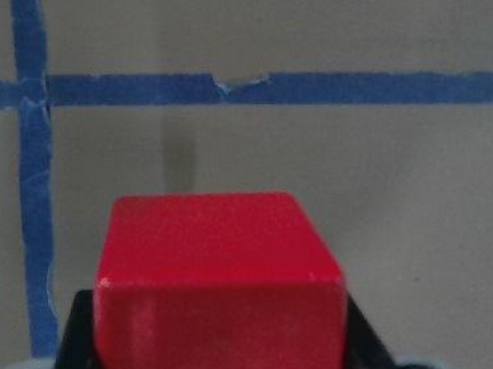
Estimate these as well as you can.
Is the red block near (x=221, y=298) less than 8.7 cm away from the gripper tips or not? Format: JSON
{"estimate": true}

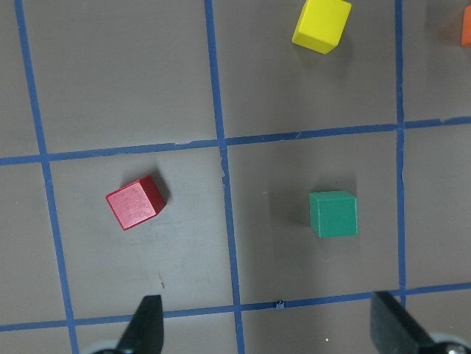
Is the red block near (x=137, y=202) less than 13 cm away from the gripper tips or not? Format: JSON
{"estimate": false}

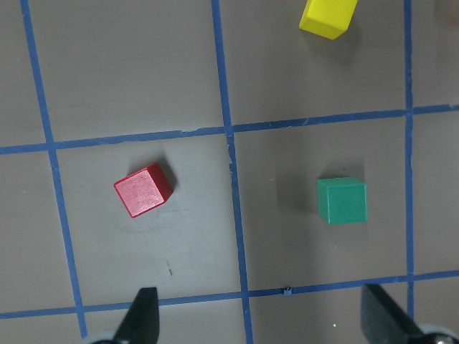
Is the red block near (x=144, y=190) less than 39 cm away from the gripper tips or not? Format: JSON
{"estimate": true}

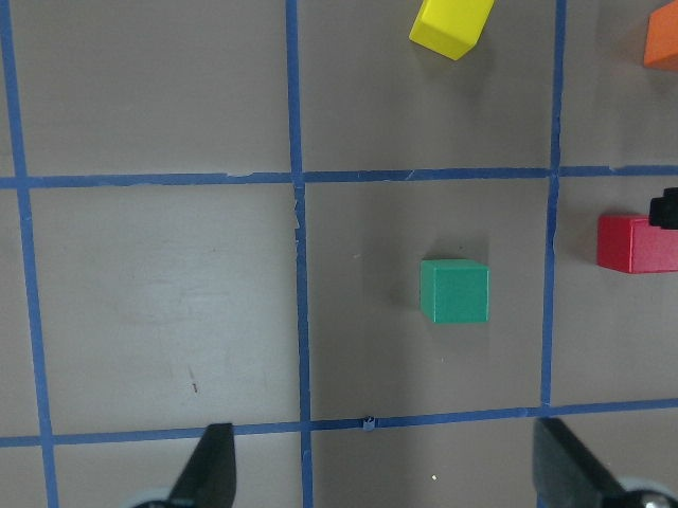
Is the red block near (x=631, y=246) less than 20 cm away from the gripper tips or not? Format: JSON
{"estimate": false}

